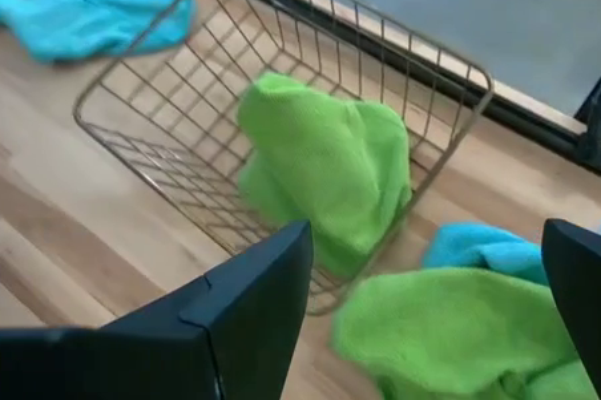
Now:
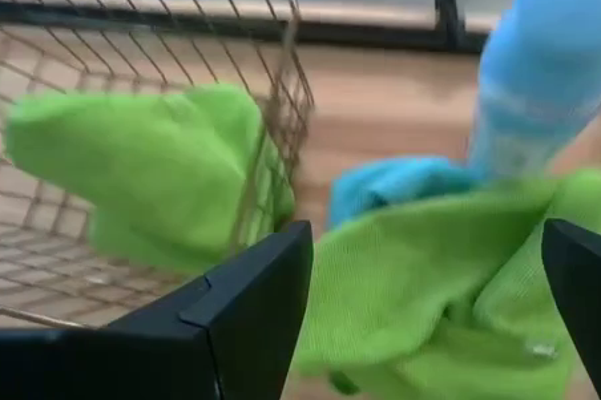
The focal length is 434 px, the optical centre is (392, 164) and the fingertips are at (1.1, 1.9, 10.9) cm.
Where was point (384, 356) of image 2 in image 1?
[437, 389]
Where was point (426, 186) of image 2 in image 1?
[526, 268]
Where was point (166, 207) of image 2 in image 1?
[317, 191]
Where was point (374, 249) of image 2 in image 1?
[465, 297]
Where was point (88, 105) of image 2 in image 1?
[305, 95]
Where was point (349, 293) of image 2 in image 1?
[429, 320]
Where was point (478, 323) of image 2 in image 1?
out of view
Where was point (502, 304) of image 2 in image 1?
[555, 395]
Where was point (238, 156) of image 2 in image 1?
[379, 172]
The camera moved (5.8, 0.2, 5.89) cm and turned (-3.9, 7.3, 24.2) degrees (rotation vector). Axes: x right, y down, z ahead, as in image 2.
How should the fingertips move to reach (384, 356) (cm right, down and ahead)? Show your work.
Same point in image 1: (437, 389)
Lens distortion: small
Without the rotation = (437, 389) rotated by (3.9, -7.3, -24.2) degrees = (461, 325)
Disparity in x = 461 - 384 = 77 px
Pixels from centre = 461 - 392 = 69 px
Depth = (focal length · move right - pixels from centre · move ahead) / disparity = (434 · 5.8 - 69 · 5.89) / 77 = (2517.2 - 406.41) / 77 = 2110.79 / 77 = 27.4 cm
Right of the camera ≈ -0.5 cm
Down from the camera ≈ 12.3 cm
From the fingertips = (right, down, depth) - fingertips = (-0.5, 12.3, 27.4) - (1.1, 1.9, 10.9) = (-1.6, 10.4, 16.5) cm
Between the fingers? no
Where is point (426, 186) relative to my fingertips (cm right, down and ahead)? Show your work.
Same point in image 1: (526, 268)
Lens distortion: small
Without the rotation = (526, 268) rotated by (3.9, -7.3, -24.2) degrees = (491, 185)
Disparity in x = 491 - 426 = 65 px
Pixels from centre = 491 - 392 = 99 px
Depth = (focal length · move right - pixels from centre · move ahead) / disparity = (434 · 5.8 - 99 · 5.89) / 65 = (2517.2 - 583.11) / 65 = 1934.09 / 65 = 29.8 cm
Right of the camera = (x - centre x) · depth / focal length = (426 - 392) · 29.8 / 434 = 2.3 cm
Down from the camera = (y - centre y) · depth / focal length = (186 - 164) · 29.8 / 434 = 1.5 cm
From the fingertips = (right, down, depth) - fingertips = (2.3, 1.5, 29.8) - (1.1, 1.9, 10.9) = (1.2, -0.4, 18.9) cm
Between the fingers? no
